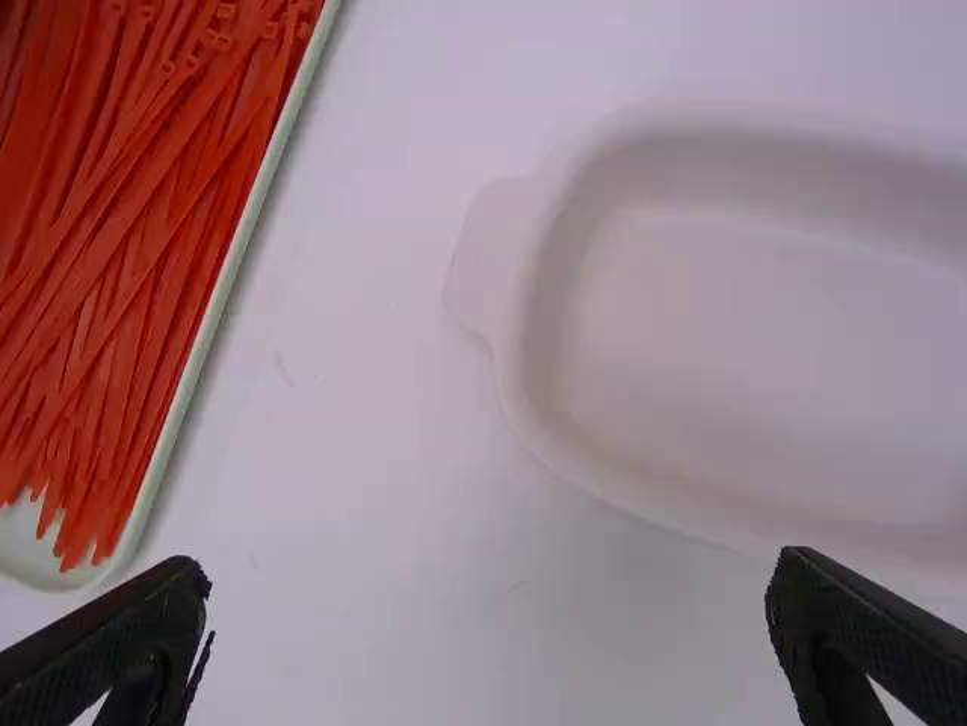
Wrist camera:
[INFO] the white shallow dish at (716, 309) left or right of hand: right
[INFO] end effector approach distance the white shallow dish at (716, 309): 14.9 centimetres
